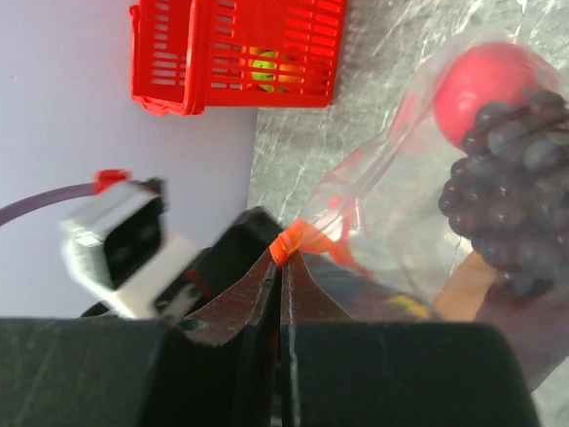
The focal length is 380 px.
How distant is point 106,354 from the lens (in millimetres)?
33

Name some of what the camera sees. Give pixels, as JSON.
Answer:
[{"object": "clear bag", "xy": [406, 179]}]

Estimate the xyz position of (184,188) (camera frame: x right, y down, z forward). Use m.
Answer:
(-0.208, -0.053, 0.799)

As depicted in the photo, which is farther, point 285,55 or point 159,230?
point 285,55

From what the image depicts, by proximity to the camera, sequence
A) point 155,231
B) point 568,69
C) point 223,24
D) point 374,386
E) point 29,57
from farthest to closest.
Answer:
1. point 29,57
2. point 223,24
3. point 568,69
4. point 155,231
5. point 374,386

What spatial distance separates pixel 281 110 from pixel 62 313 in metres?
0.570

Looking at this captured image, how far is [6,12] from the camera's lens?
57.0 centimetres

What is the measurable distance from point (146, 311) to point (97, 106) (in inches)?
23.10

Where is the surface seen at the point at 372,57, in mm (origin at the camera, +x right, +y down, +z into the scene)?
(121, -215, 519)

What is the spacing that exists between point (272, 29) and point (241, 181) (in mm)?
416

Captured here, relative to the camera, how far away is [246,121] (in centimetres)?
82.1

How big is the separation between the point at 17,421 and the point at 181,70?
2.509 ft

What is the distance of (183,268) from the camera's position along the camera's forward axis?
224 mm

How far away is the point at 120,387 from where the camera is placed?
0.102 feet

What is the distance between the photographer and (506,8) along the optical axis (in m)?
0.365

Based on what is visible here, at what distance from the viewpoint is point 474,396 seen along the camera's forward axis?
30mm

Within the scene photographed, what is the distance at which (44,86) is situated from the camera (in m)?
0.621
